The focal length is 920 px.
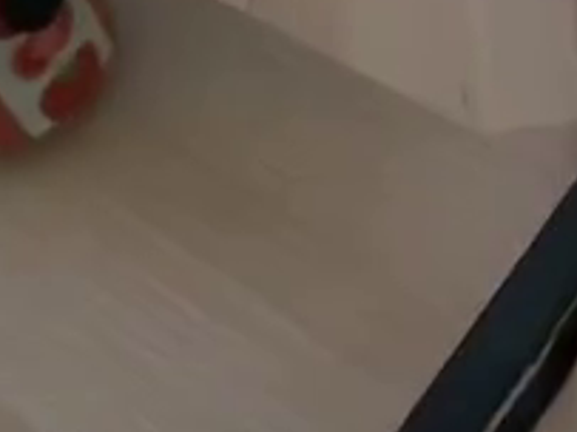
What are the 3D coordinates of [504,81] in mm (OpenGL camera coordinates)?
(86, 53, -388)

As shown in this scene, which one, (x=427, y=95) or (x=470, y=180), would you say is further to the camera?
(x=427, y=95)

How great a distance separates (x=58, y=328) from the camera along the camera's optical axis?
0.708ft

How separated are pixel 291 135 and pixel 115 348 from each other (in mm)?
66

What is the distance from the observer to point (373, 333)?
0.666 feet

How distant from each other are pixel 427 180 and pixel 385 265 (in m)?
0.02

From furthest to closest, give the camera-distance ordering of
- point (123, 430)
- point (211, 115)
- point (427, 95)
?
point (427, 95), point (211, 115), point (123, 430)

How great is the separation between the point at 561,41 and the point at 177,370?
25.0 cm

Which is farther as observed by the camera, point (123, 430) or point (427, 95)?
point (427, 95)

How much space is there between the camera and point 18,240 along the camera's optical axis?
8.95 inches

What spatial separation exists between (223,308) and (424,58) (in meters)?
0.22

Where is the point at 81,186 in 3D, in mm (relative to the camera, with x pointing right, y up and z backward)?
(-52, 7, -231)

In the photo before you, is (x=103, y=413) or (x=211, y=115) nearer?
(x=103, y=413)

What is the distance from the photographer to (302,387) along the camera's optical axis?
7.89 inches

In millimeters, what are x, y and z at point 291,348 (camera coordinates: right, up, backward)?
(0, -30, -205)

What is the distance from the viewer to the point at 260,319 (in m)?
0.21

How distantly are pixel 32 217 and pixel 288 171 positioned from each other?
0.07 meters

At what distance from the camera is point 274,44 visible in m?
0.24

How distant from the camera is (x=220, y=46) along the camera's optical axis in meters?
0.24

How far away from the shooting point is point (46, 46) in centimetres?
20.7

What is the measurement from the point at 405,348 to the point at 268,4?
256 mm

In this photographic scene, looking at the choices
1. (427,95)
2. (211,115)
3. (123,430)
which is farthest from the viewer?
(427,95)

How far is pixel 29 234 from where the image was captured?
0.23 meters
